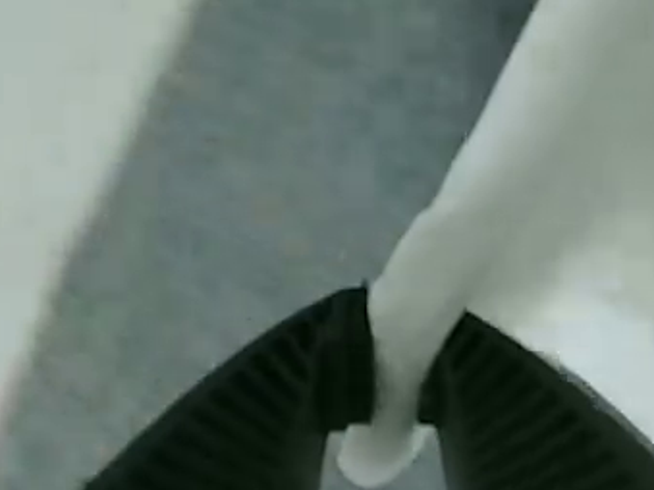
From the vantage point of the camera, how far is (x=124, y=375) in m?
0.303

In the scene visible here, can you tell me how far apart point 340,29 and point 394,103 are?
0.093ft

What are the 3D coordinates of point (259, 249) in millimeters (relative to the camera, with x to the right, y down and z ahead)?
(-20, 1, 266)

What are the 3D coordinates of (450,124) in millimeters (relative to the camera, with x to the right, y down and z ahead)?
(32, -31, 221)

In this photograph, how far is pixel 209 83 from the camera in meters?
0.271

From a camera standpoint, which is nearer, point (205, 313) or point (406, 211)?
point (406, 211)

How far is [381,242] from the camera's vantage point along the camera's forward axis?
23.9 cm

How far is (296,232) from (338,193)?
0.76 inches

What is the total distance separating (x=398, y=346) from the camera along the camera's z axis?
126 mm

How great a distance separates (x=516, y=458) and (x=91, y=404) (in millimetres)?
239

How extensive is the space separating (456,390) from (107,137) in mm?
196

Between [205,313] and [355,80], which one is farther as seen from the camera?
[205,313]

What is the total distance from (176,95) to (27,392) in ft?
0.407

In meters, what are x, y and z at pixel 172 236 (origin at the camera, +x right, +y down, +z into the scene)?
(-0.049, -0.003, 0.286)

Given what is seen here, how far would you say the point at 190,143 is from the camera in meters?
0.278

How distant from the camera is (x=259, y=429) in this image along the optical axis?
103 mm

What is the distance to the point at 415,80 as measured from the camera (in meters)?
0.227

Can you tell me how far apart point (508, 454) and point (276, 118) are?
0.574ft

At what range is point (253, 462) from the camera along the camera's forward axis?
0.323 feet

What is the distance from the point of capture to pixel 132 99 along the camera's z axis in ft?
0.902
